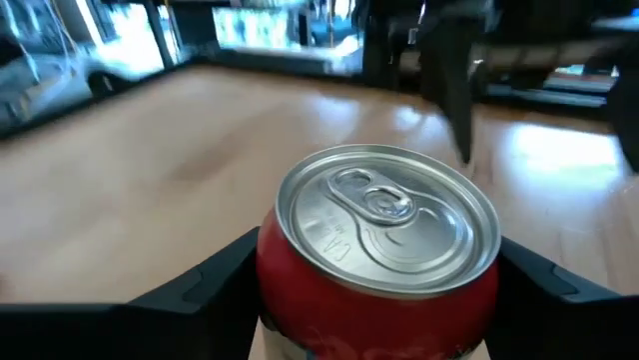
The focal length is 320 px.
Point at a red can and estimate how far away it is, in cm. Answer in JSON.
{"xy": [380, 238], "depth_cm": 7.3}
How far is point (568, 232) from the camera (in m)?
0.257
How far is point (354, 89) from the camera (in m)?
0.517
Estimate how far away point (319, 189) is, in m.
0.084
